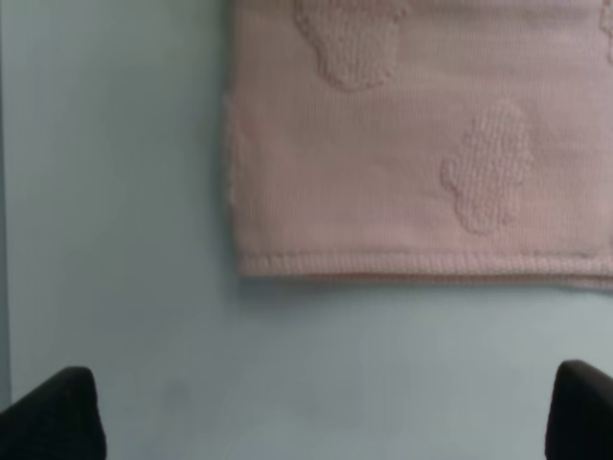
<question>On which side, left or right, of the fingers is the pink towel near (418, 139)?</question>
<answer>It's right for the pink towel near (418, 139).</answer>
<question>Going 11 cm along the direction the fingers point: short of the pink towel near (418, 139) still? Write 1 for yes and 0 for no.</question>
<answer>0</answer>
